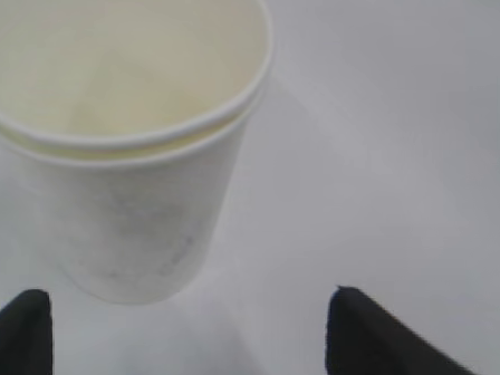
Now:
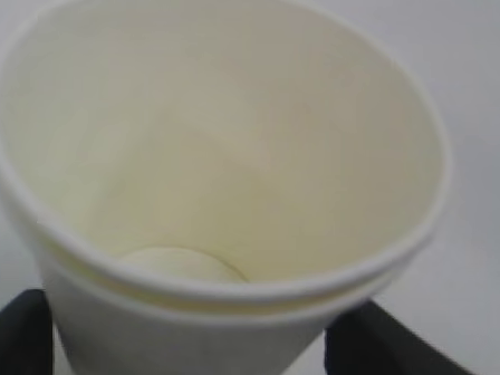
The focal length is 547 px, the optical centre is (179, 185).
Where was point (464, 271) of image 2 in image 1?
[362, 123]
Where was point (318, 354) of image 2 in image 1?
[235, 178]
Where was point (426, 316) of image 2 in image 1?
[323, 152]
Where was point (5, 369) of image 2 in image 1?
on the gripper
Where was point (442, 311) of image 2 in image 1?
[336, 149]
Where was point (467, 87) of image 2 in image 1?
out of view
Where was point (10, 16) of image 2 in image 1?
out of view
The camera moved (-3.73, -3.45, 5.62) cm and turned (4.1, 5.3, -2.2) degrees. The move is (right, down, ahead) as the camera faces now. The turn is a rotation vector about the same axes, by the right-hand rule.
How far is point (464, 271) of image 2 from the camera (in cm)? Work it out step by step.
In image 1: (362, 123)
Lens distortion: small
Without the rotation = (362, 123) rotated by (-4.1, -5.3, 2.2) degrees = (308, 169)
Shift in x = 308 − 464 = -156 px
Pixels from centre = 308 − 179 = 129 px
Depth = (focal length × move right − pixels from centre × move ahead) / shift = (547 × (-3.73) − 129 × 5.62) / (-156) = (-2040.31 − 724.98) / (-156) = -2765.29 / (-156) = 17.7 cm
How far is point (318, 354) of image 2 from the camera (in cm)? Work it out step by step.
In image 1: (235, 178)
Lens distortion: small
Without the rotation = (235, 178) rotated by (-4.1, -5.3, 2.2) degrees = (184, 218)
Shift in y = 218 − 354 = -136 px
Pixels from centre = 218 − 185 = 33 px
Depth = (focal length × move down − pixels from centre × move ahead) / shift = (547 × (-3.45) − 33 × 5.62) / (-136) = (-1887.15 − 185.46) / (-136) = -2072.61 / (-136) = 15.2 cm
